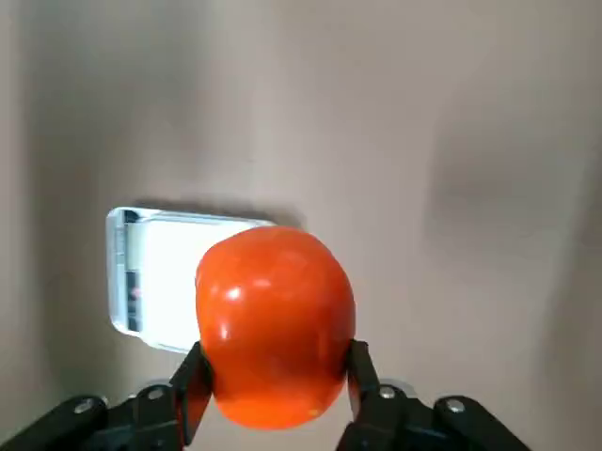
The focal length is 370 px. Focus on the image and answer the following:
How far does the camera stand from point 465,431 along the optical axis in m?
0.088

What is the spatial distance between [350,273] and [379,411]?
0.248 m

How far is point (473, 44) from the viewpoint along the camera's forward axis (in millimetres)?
281

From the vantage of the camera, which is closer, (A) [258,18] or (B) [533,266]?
(B) [533,266]

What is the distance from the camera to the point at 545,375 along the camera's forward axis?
30.4 cm

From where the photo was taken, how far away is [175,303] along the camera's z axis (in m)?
0.378

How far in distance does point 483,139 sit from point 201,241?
0.859 ft

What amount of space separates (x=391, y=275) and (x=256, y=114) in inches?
7.76

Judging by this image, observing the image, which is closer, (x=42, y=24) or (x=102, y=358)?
(x=42, y=24)

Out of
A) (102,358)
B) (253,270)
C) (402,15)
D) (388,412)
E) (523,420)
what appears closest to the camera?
(388,412)

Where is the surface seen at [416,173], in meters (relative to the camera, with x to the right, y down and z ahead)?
(0.097, -0.046, 0.310)

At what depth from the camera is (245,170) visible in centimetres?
35.9

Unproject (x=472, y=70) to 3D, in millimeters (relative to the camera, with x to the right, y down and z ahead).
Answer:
(134, -123, 285)

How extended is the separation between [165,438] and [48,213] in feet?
1.550

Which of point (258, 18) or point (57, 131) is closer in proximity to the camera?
point (258, 18)

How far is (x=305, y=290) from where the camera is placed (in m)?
0.134

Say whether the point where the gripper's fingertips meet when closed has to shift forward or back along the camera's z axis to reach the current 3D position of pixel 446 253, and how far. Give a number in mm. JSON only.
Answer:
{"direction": "forward", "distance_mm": 158}

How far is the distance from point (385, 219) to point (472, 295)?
0.099m

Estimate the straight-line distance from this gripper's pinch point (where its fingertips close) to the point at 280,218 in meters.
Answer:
0.209

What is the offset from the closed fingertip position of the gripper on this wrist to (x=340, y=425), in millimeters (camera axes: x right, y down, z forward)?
(47, 149, 216)

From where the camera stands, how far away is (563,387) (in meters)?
0.302

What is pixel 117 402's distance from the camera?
18.31 inches

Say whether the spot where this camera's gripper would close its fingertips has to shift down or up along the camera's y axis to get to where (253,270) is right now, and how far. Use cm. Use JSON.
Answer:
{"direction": "up", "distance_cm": 3.9}

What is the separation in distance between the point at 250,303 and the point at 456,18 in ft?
0.921

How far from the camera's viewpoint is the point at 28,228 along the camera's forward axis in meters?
0.465

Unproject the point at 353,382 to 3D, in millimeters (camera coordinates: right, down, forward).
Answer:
(17, 52, 121)

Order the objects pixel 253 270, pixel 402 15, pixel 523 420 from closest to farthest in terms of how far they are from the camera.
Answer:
pixel 253 270 < pixel 402 15 < pixel 523 420
